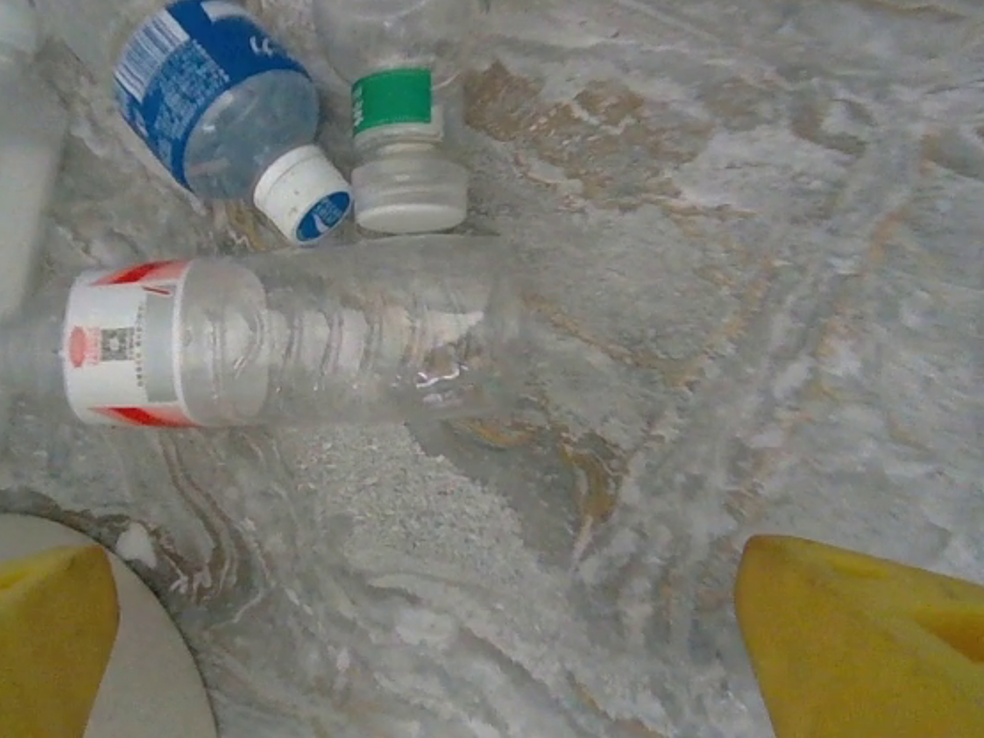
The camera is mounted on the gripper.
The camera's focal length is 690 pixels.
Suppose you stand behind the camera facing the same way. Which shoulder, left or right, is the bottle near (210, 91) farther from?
right
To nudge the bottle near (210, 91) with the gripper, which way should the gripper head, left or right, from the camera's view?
left
